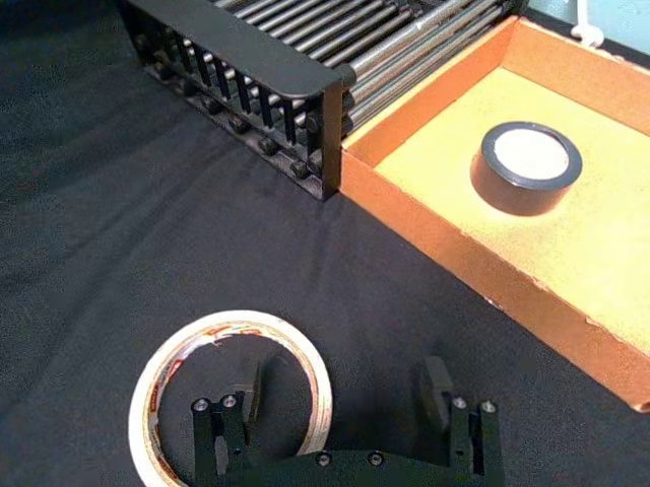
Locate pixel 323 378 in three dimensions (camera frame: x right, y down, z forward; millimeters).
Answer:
(-2, 61, 189)

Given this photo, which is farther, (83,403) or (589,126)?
(589,126)

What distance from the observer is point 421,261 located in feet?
0.767

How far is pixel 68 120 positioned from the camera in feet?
1.011

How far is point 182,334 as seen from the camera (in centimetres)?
20.4

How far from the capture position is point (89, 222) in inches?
9.97

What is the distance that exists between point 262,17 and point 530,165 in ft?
0.891

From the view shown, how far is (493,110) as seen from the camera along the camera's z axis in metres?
0.304

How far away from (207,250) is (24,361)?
0.356ft

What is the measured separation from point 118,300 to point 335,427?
5.44 inches

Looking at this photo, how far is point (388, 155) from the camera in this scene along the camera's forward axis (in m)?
0.279

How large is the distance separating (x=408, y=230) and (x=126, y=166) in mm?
200

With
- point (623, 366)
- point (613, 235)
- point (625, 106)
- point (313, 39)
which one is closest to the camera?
point (623, 366)

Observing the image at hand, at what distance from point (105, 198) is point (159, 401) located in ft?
0.477

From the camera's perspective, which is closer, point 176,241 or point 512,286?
point 512,286

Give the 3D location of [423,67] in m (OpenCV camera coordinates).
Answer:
(0.063, -0.121, 0.263)

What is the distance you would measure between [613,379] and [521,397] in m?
0.043

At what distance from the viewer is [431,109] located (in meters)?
0.286

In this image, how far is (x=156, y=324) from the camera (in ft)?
0.707

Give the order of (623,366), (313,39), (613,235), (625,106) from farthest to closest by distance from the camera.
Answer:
(313,39)
(625,106)
(613,235)
(623,366)

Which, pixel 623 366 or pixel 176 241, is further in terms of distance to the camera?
pixel 176 241

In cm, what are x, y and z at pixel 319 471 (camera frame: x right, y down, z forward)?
(-0.2, 6.5, 11.7)

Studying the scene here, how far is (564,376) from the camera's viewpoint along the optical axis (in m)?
0.197
